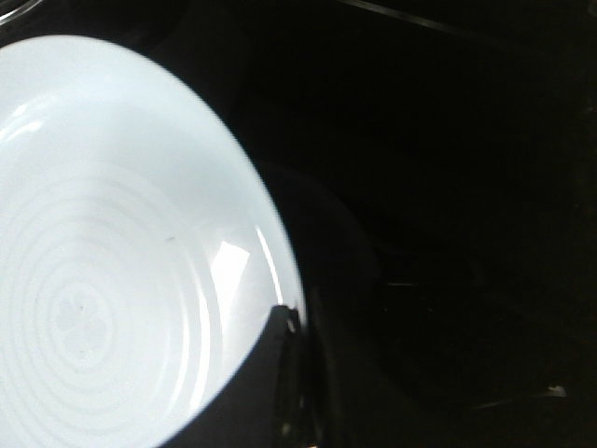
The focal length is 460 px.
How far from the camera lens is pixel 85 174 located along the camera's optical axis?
14.6 cm

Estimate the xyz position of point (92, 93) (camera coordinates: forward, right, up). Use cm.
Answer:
(13.7, -6.0, 3.5)

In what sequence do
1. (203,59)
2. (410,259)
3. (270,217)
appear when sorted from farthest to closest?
(203,59) > (410,259) > (270,217)

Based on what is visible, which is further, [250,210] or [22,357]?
[22,357]

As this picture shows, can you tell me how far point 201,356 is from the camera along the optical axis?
0.137m

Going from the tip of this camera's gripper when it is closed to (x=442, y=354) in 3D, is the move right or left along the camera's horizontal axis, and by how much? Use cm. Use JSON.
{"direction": "right", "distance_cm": 5.2}

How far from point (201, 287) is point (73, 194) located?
5.2 cm

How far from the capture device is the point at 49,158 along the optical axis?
0.147 meters

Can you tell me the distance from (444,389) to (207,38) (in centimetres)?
17.9

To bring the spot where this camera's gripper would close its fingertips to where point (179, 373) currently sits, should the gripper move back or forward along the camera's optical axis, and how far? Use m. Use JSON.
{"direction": "forward", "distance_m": 0.022}

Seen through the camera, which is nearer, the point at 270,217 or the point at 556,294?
the point at 270,217

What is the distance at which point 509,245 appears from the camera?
17.1cm

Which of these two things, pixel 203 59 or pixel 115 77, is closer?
pixel 115 77

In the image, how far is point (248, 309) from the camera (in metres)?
0.130

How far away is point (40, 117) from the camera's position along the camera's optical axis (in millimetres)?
145

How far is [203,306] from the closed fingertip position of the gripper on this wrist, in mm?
37

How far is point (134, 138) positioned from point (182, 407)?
0.081 metres

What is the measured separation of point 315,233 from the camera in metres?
0.190

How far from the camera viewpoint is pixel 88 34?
0.780 feet

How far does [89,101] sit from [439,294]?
138 millimetres

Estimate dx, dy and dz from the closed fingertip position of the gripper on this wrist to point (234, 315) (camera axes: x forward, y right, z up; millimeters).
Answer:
(17, -21, 2)

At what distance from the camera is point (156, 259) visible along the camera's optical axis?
0.141 meters

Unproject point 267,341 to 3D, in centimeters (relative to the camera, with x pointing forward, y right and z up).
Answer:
(9.3, -0.6, -2.6)

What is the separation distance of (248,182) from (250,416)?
70 millimetres

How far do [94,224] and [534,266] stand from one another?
0.153 meters

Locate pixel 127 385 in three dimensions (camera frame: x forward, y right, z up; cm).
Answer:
(14.0, -5.1, -5.2)

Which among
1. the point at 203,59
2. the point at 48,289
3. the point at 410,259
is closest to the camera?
the point at 48,289
